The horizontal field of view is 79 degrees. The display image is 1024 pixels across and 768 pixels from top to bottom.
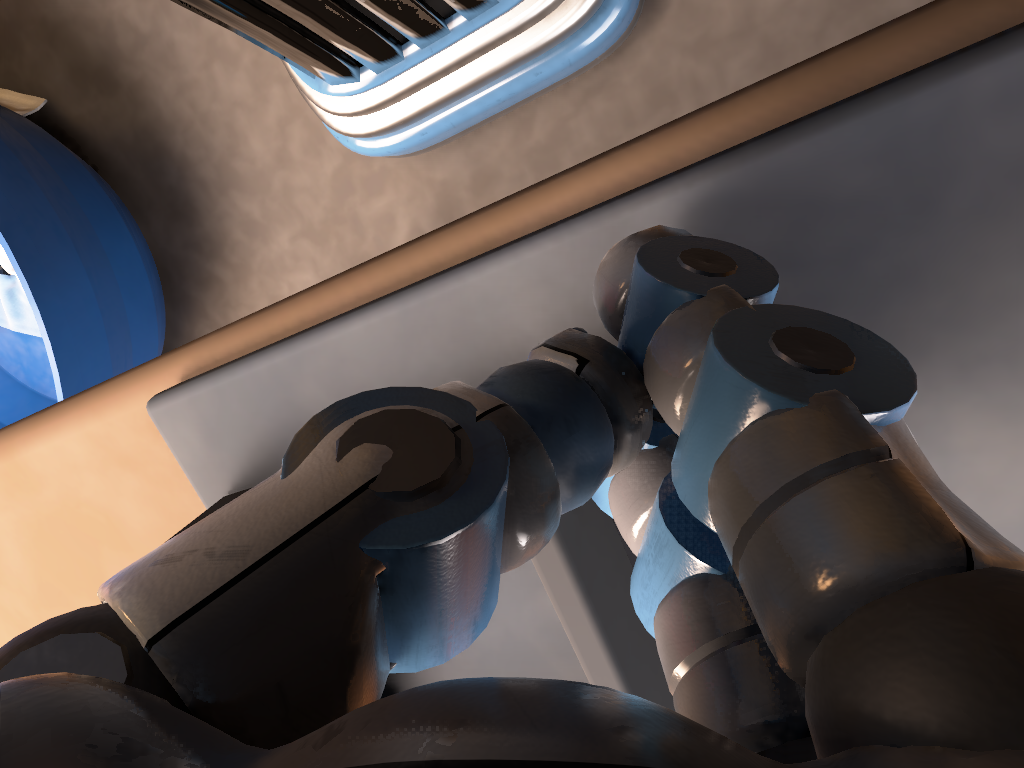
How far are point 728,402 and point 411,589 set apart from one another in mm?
41

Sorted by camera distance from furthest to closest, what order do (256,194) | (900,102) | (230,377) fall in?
(256,194), (230,377), (900,102)

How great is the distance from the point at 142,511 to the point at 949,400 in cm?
23.4

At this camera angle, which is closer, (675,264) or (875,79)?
(675,264)

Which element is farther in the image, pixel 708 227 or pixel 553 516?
pixel 708 227

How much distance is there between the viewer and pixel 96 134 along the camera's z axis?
110.5 centimetres

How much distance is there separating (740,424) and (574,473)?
0.024 m

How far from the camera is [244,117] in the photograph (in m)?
1.023

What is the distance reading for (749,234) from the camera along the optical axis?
0.120m

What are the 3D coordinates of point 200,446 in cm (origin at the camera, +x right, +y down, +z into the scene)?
(-8.9, 1.8, 17.6)

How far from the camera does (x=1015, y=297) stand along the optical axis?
0.113 meters

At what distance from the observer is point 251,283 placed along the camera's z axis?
1.135 m

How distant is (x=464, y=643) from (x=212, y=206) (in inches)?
47.15

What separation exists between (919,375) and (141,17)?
4.155 ft

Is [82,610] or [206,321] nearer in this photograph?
[82,610]

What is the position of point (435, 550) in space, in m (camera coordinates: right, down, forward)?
(-0.008, 0.017, 0.064)

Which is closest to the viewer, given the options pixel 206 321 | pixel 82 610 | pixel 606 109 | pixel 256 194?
pixel 82 610

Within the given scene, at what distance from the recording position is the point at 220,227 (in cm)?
110.9

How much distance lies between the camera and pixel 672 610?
0.279 feet

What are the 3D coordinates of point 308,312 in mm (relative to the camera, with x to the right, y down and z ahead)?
(-55, -19, 168)

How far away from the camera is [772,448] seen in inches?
2.50

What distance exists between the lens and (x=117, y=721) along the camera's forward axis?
4.2 cm

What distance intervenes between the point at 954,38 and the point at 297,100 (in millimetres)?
1051
